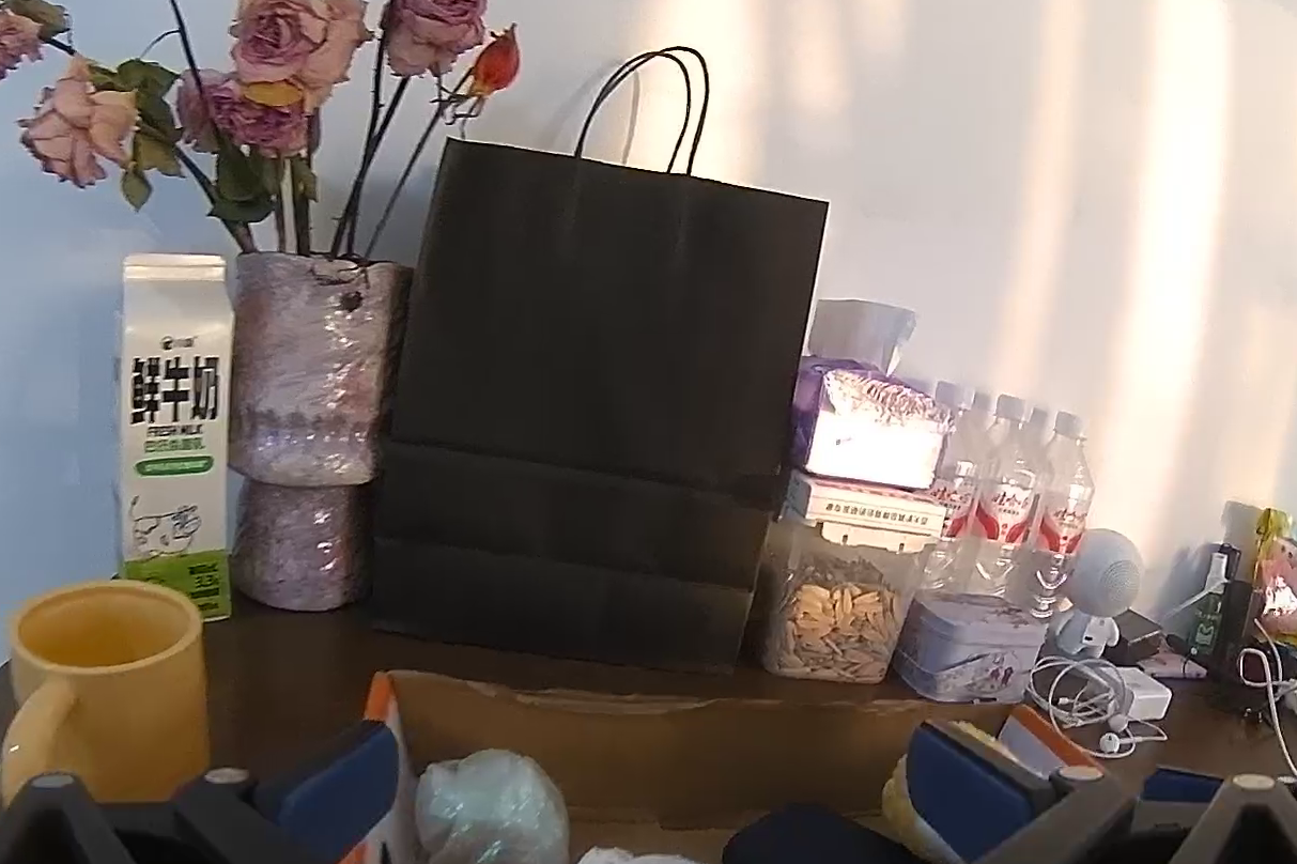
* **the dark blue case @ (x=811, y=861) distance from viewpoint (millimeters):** 318
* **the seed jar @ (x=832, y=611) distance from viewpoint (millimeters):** 551
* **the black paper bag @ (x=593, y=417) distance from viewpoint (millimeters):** 506
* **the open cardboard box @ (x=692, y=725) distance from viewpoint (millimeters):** 358
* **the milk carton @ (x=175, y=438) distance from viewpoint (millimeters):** 422
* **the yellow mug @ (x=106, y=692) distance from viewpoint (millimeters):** 260
